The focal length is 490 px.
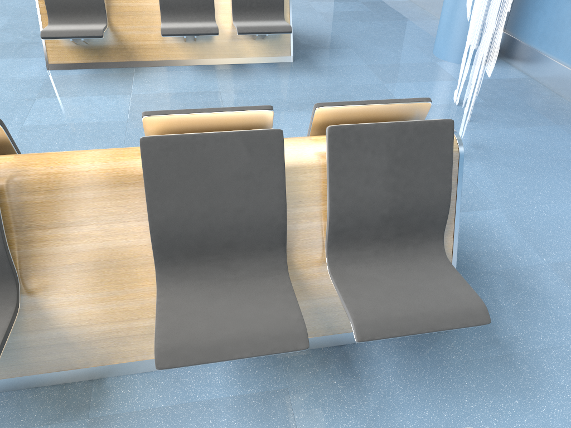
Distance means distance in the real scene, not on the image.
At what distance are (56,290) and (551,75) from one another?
14.8 ft

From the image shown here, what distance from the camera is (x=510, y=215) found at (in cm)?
290

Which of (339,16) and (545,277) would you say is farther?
(339,16)

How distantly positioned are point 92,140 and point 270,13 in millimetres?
2198

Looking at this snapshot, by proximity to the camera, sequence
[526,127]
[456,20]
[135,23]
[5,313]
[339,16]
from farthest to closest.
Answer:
[339,16] > [456,20] > [135,23] > [526,127] > [5,313]

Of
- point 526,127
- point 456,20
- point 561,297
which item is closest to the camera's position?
point 561,297

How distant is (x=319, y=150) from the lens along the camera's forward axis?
187cm

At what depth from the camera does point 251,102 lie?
13.4ft

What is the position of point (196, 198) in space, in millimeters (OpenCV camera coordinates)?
(-312, -56, 1733)

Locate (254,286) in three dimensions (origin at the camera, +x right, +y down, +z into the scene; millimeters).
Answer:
(-114, 268, 1823)

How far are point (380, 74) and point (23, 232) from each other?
3743 mm

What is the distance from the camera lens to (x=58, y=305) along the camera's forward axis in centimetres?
182

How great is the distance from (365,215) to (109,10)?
3671 mm

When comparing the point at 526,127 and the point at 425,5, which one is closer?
the point at 526,127

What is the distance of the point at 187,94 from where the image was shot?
4.15 m

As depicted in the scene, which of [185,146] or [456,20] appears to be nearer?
[185,146]

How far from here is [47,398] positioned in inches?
72.8

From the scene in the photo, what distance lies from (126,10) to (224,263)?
11.5 ft

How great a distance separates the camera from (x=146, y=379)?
193 cm

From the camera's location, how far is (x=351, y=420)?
5.98 ft

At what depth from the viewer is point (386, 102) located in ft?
6.45

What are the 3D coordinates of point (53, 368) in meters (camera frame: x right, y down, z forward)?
(-0.88, 0.59, 1.88)

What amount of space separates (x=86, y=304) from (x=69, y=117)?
7.69 feet
